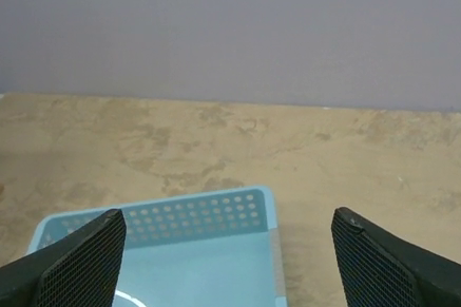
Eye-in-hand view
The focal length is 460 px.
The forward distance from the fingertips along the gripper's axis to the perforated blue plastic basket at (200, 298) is 16.0 cm.
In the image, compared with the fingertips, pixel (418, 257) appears lower.
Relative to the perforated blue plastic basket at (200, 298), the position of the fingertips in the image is higher.
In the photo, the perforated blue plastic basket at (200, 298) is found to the left of the gripper.
